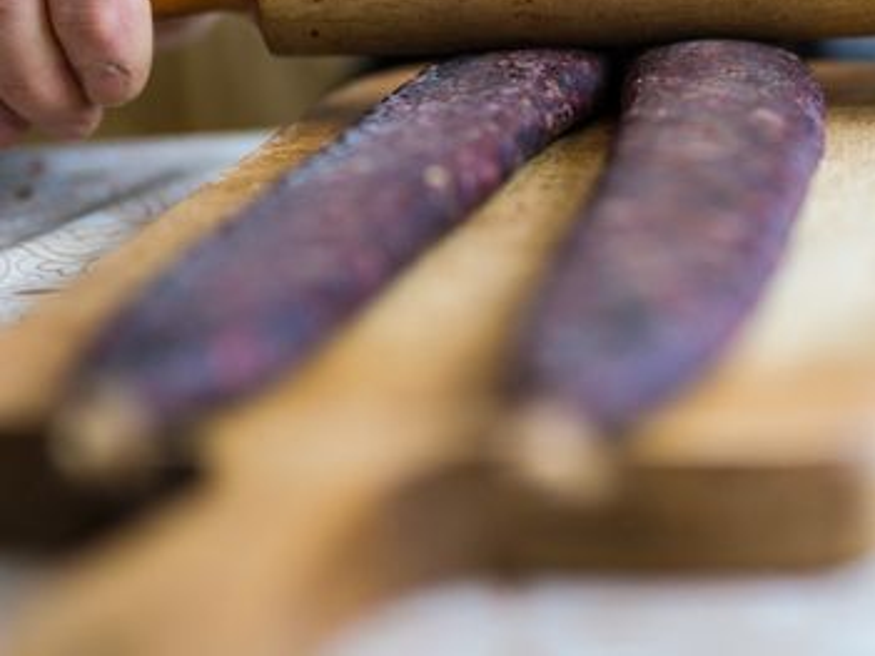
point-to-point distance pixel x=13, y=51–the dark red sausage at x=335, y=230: 191 mm
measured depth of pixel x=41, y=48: 653 mm
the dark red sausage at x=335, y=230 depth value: 501 mm
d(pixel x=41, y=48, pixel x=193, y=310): 212 mm
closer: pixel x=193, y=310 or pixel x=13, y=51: pixel x=193, y=310
